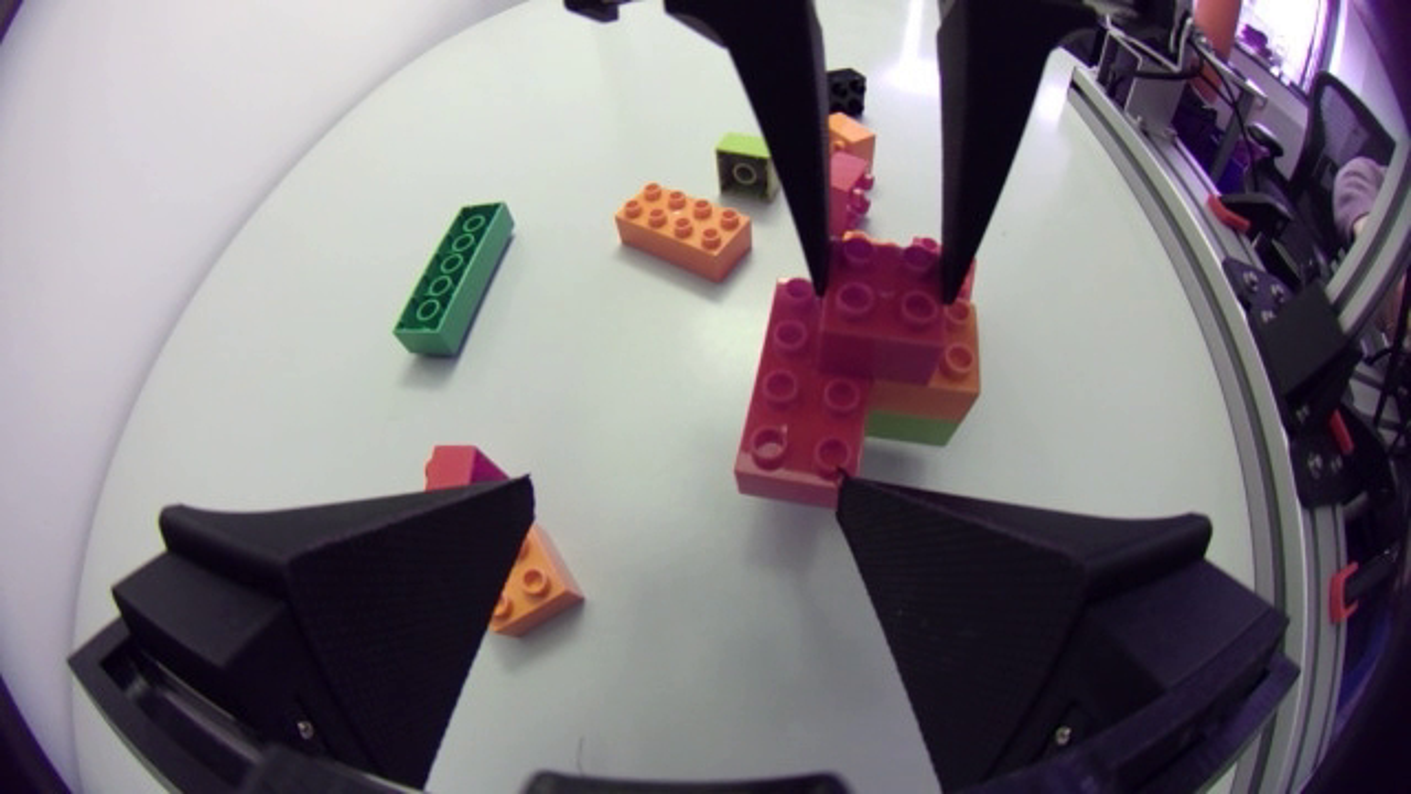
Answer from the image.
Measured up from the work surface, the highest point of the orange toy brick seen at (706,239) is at 23 mm.
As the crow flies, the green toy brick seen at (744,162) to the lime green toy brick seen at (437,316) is 178 mm.
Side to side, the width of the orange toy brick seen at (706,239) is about 33 mm.
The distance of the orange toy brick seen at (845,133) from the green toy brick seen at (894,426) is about 185 mm.
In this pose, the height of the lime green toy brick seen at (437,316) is 23 mm.
